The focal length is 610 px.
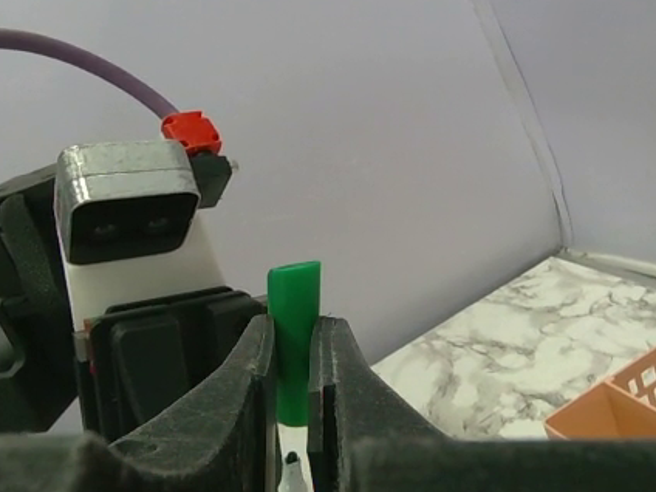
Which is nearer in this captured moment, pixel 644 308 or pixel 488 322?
pixel 644 308

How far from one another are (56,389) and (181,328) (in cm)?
13.6

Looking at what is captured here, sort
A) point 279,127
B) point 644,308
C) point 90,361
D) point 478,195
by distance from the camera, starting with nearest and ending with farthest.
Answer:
point 90,361 < point 644,308 < point 279,127 < point 478,195

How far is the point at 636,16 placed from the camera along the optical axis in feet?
1.997

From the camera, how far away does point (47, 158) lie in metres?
0.672

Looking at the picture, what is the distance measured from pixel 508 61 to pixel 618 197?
231mm

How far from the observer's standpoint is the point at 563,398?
0.611m

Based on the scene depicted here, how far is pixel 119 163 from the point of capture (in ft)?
0.634

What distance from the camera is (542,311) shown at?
2.508ft

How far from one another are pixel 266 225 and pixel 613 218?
452 mm

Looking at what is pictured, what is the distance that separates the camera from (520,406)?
62.8 centimetres

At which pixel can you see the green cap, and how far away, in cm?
(293, 327), 13.0 cm

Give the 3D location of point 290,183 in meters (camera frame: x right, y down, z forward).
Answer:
(-0.048, -0.079, 0.777)

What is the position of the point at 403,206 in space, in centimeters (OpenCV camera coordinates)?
(10.2, -5.3, 83.0)

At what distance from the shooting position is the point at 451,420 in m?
0.653

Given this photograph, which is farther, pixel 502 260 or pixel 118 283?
pixel 502 260

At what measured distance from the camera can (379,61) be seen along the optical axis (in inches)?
30.79

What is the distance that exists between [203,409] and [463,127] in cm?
79.6
